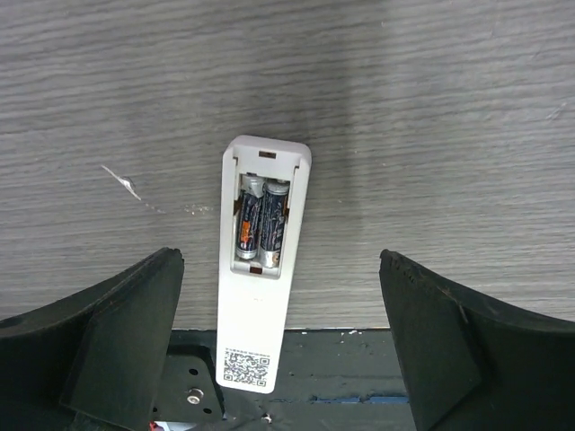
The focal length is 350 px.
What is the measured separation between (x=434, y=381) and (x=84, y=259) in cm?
19.2

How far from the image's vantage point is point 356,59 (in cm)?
13.9

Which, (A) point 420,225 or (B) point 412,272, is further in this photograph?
(A) point 420,225

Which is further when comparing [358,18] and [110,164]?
[110,164]

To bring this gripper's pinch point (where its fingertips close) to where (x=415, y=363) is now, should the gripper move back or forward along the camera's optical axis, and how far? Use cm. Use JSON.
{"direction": "back", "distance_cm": 4.3}

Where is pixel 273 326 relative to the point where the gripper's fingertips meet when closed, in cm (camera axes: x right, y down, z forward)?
(-0.4, 3.9, 3.7)

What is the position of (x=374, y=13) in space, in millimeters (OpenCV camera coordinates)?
(32, -76, 131)

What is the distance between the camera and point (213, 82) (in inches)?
5.84

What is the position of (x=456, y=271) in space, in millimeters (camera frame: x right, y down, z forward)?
(87, 28, 180)

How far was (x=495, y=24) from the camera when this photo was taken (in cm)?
12.8

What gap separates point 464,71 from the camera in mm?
137

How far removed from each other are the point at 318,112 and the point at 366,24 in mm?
37

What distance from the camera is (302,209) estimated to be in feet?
0.495

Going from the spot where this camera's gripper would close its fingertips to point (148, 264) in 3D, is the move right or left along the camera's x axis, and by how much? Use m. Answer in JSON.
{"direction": "left", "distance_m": 0.046}

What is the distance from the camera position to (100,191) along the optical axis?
18.0cm

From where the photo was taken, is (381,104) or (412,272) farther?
(381,104)

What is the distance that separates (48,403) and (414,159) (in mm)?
148

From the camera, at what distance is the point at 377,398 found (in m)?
0.231

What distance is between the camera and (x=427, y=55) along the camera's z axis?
0.135 metres

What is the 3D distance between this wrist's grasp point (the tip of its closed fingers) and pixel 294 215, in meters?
0.020

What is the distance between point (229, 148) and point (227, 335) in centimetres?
10.5

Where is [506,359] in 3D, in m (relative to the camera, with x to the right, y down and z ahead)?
(0.040, 0.026, 0.064)

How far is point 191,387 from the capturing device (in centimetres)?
23.7

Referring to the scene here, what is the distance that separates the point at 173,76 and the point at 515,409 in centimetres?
15.6

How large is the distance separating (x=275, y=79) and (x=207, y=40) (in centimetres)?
3.1

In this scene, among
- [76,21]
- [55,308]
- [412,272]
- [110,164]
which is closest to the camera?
[55,308]

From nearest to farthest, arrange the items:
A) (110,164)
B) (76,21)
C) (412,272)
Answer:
(412,272) → (76,21) → (110,164)
